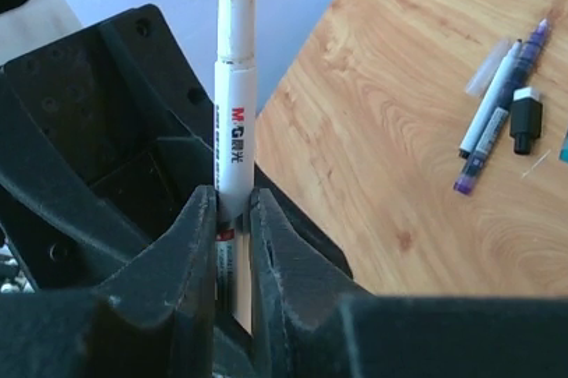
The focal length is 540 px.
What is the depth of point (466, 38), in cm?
40.3
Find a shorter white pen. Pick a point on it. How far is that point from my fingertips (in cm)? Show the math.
Where the fingertips would meet: at (215, 200), depth ~ 14.9 cm
Shorter white pen: at (508, 63), depth ~ 34.6 cm
Ahead = object depth - fingertip depth = 34.6 - 14.9 = 19.7 cm
Right of the fingertips ~ 18.0 cm
Down from the fingertips ~ -6.2 cm
Total distance = sqrt(ahead**2 + right**2 + down**2) = sqrt(19.7**2 + 18.0**2 + (-6.2)**2) = 27.4 cm
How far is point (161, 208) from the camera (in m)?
0.20
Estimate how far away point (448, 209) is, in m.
0.35
